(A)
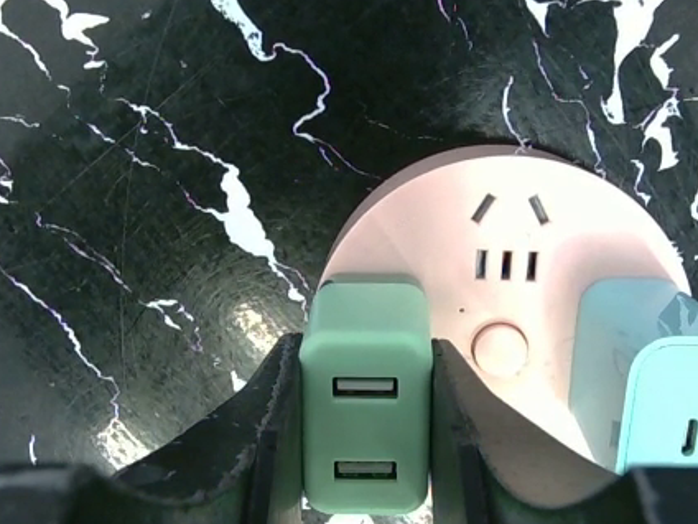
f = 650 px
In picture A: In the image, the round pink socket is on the right.
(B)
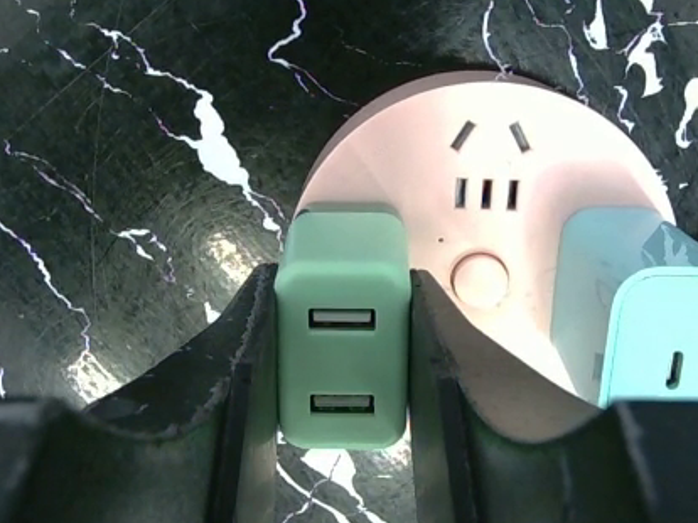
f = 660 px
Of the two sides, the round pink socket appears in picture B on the right.
